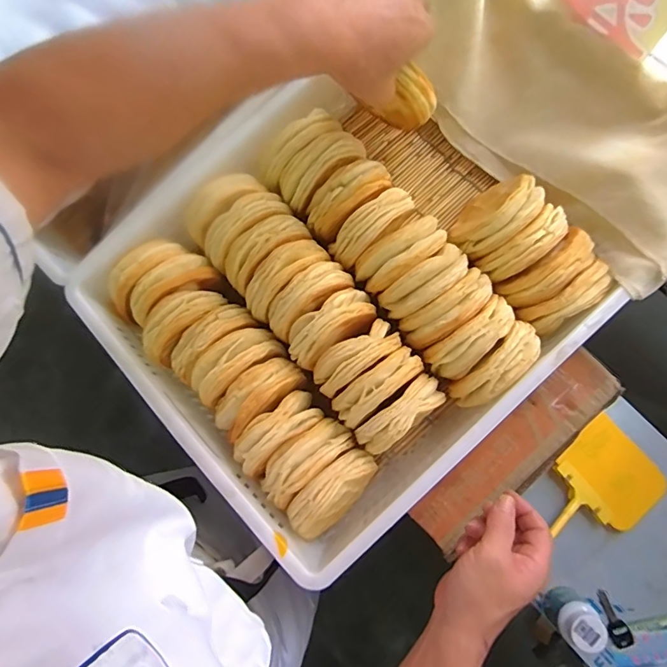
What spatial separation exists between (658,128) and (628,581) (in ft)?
1.846

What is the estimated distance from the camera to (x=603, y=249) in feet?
1.703

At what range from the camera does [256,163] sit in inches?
21.77

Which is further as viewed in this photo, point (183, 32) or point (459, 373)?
point (459, 373)

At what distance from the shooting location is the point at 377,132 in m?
0.637

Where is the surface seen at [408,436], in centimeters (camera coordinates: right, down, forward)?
(9.0, 12.4, 57.3)

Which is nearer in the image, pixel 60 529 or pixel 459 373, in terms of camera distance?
pixel 60 529

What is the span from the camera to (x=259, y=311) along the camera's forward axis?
522 millimetres

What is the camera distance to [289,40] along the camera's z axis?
334 mm

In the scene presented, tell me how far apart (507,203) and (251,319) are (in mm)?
303

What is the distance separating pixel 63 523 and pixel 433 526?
0.448m

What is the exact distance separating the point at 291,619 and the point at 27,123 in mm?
705

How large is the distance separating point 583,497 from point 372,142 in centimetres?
54.5

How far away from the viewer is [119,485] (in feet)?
1.004

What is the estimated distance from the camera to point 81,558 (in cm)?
28.6

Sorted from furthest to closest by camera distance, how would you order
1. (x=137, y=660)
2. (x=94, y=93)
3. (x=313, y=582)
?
(x=313, y=582) → (x=94, y=93) → (x=137, y=660)

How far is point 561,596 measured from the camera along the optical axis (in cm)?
62.0

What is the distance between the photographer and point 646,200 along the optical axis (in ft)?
1.555

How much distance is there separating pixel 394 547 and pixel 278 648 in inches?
31.33

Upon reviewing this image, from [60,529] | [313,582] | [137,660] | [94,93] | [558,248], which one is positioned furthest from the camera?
[558,248]

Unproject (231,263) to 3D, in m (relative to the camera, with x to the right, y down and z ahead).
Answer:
(-0.113, -0.078, 0.526)

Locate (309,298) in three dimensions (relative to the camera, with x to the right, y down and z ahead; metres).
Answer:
(-0.025, -0.037, 0.500)

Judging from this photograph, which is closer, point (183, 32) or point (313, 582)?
point (183, 32)
